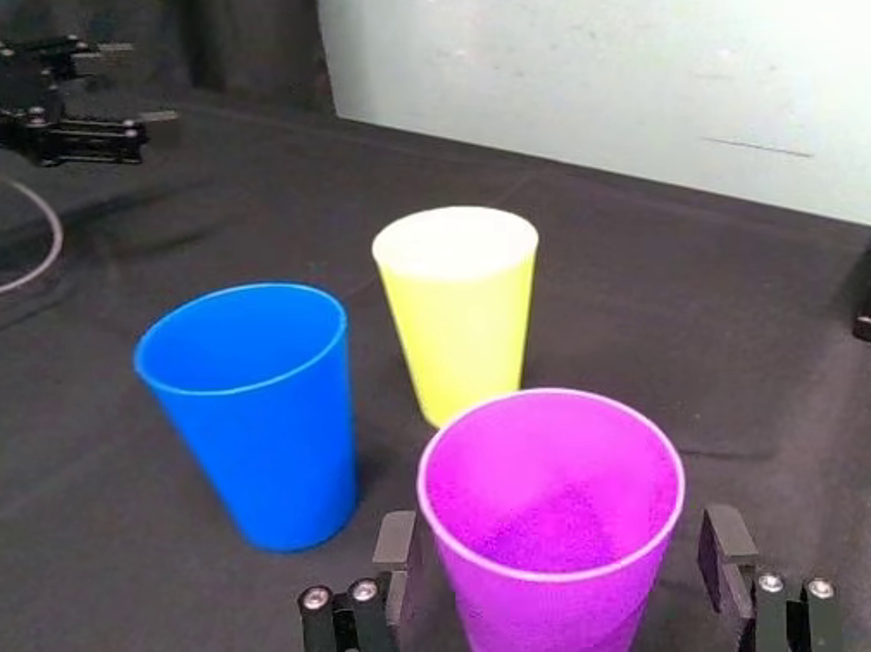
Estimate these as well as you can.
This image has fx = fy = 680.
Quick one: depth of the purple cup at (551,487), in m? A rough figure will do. Measured from the camera, the purple cup at (551,487) is 0.21 metres away.
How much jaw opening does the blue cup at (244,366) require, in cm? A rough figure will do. The blue cup at (244,366) has a width of 6 centimetres.
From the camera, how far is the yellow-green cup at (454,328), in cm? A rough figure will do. In camera coordinates, the yellow-green cup at (454,328) has a depth of 25 centimetres.
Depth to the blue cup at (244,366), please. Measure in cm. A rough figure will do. Looking through the camera, the blue cup at (244,366) is about 25 centimetres away.
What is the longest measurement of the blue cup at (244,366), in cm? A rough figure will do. In real life, the blue cup at (244,366) is about 9 centimetres long.
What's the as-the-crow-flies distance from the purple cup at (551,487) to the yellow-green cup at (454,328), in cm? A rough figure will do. The straight-line distance between the purple cup at (551,487) and the yellow-green cup at (454,328) is 8 centimetres.
